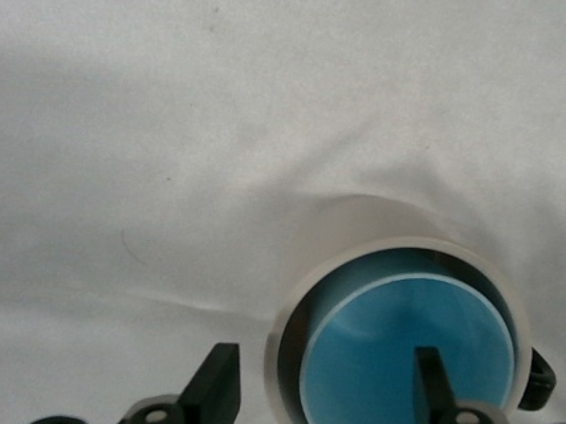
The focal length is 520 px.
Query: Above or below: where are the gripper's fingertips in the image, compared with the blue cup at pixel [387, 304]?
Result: The gripper's fingertips appear below the blue cup at pixel [387, 304] in the image.
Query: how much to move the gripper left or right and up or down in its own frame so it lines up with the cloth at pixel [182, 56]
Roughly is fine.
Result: The alignment correction needed for the cloth at pixel [182, 56] in the gripper's frame is 0.07 m to the left and 0.12 m up.
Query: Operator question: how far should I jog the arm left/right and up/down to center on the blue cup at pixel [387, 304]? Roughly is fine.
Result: For the TCP to aim directly at the blue cup, the required in-plane correction is 0.02 m to the right and 0.01 m up.
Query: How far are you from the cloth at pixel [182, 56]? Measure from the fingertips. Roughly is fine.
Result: The distance from the fingertips to the cloth is 0.15 m.
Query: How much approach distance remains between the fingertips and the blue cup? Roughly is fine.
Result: Depth-wise, along the approach, the blue cup lies in front of the fingers by 0.06 m.
